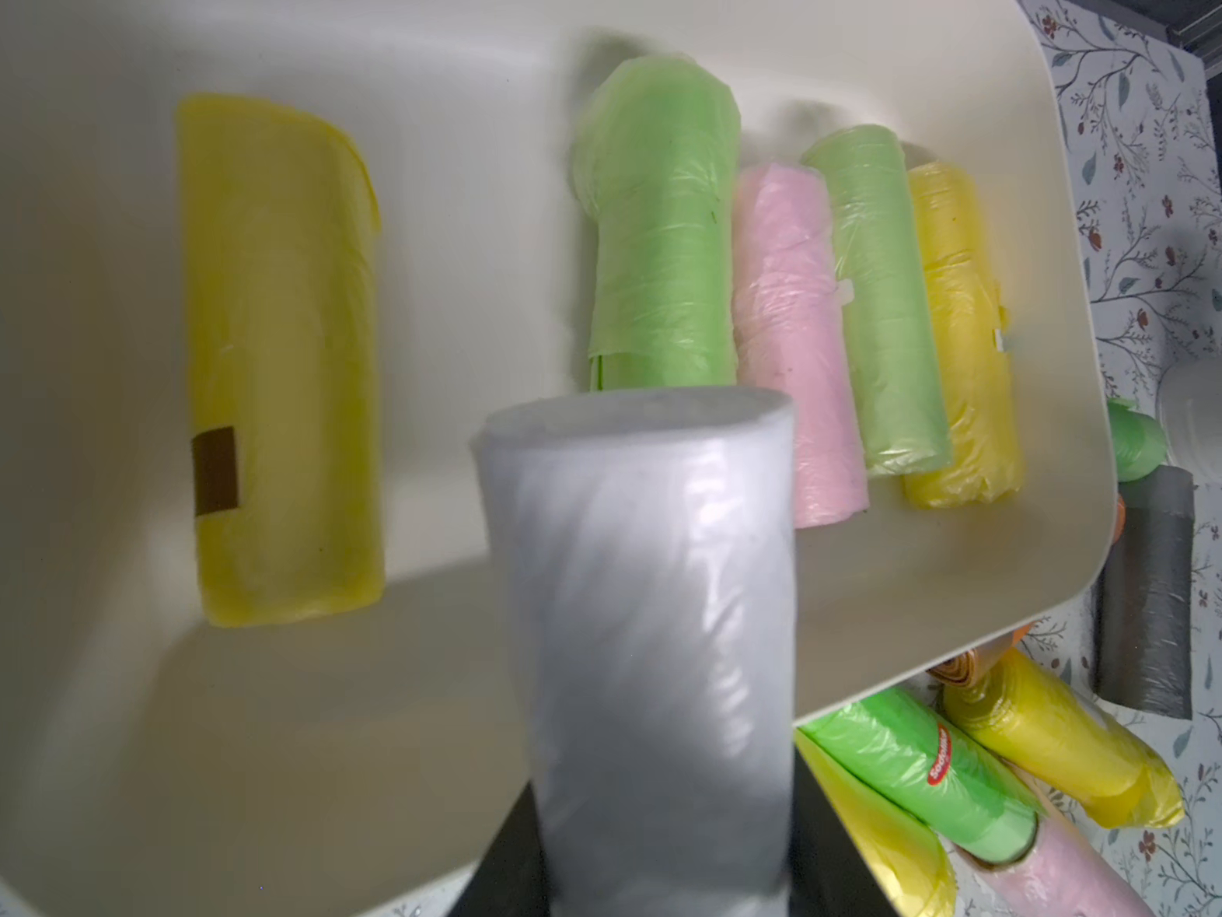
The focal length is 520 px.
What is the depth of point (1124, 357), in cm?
38.6
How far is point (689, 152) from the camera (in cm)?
18.0
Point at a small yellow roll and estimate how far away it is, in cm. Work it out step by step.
Location: (276, 364)
Endpoints: (276, 104), (297, 620)
Size in pixels = √((297 - 276)² + (620 - 104)²) = 516 px
True size ≈ 12.9 cm
Distance from the camera = focal length × true size / size in pixels = 520 × 12.9 / 516 = 13.0 cm
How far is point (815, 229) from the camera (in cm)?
20.9
